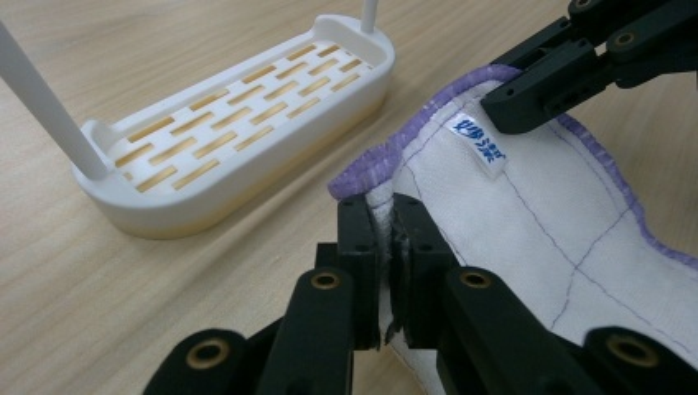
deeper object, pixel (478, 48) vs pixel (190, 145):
pixel (478, 48)
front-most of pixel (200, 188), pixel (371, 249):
pixel (371, 249)
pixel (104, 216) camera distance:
15.0 cm
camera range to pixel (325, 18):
20.9 cm
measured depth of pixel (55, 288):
13.1 cm
